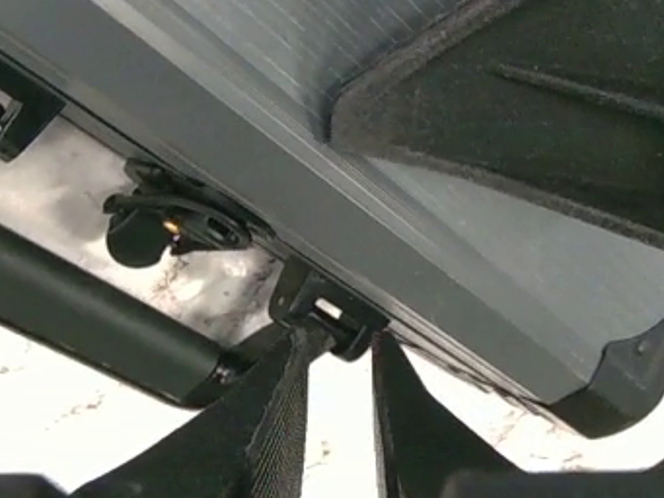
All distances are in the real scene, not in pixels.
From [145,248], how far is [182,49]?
0.09 meters

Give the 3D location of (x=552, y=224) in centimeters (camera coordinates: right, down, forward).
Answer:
(6.0, -0.7, 20.6)

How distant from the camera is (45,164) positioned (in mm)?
230

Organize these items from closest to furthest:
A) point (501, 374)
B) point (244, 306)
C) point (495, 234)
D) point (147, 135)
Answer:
point (147, 135)
point (495, 234)
point (501, 374)
point (244, 306)

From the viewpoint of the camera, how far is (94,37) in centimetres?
14.2

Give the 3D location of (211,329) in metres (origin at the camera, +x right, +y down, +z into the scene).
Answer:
(-0.042, 0.028, 0.269)

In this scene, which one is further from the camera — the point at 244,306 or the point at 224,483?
the point at 244,306

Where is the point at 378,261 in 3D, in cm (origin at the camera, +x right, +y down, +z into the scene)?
(1.1, 0.3, 18.4)

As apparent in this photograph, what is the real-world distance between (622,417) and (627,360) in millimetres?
19

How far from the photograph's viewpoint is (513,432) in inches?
14.21

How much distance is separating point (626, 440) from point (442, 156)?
0.32 m

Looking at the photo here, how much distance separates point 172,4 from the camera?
5.67 inches

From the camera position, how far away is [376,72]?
15.3 centimetres

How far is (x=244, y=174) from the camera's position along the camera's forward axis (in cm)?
16.5

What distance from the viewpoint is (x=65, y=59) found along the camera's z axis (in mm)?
144

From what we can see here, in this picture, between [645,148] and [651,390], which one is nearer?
[645,148]

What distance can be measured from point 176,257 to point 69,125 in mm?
55

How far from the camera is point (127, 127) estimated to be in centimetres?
16.4

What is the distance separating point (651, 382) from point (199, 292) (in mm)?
153

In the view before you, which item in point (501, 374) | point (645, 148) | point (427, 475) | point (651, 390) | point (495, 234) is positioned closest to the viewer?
point (427, 475)

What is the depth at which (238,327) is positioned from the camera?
274 mm

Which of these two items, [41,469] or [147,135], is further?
[41,469]
